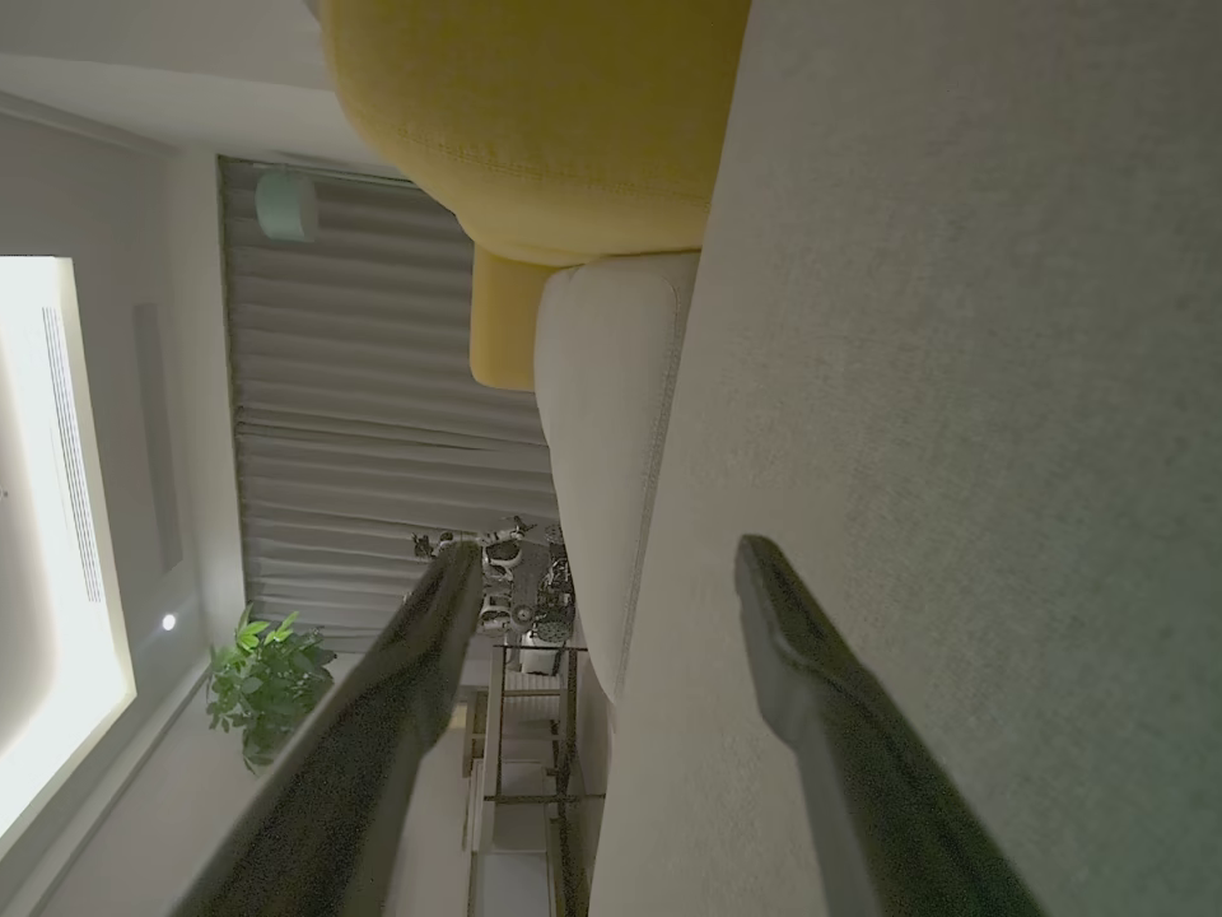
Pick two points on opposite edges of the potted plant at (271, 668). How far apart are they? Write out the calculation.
True size: about 72.3 cm
Endpoints: (222, 729), (303, 630)
Size in the image = sqrt((303 - 222)^2 + (729 - 630)^2) = 128 px
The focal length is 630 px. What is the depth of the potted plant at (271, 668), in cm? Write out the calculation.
Depth = focal length * true size / size in the image = 630 * 72.3 / 128 = 355.9 cm
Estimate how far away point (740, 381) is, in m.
0.295
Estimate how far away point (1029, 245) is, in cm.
14.2
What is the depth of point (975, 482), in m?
0.155
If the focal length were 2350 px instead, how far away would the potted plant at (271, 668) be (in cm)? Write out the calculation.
Depth = focal length * true size / size in the image = 2350 * 72.3 / 128 = 1327.4 cm
